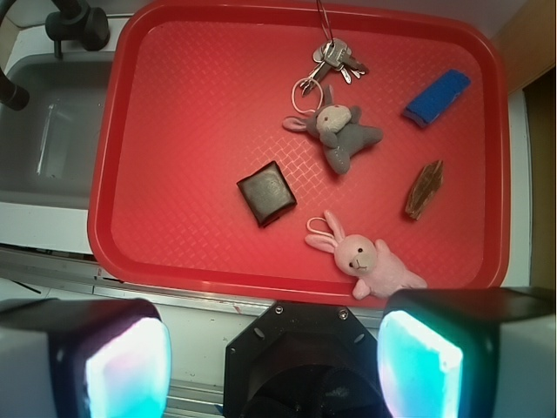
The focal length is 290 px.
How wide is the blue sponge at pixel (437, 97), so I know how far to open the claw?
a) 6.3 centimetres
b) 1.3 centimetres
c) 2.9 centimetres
c
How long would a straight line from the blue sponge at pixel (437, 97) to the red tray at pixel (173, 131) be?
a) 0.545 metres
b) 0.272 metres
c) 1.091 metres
b
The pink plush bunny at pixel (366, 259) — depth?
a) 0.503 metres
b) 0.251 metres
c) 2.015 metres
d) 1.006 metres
b
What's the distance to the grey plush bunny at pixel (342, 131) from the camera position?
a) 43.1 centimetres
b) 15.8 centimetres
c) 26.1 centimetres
c
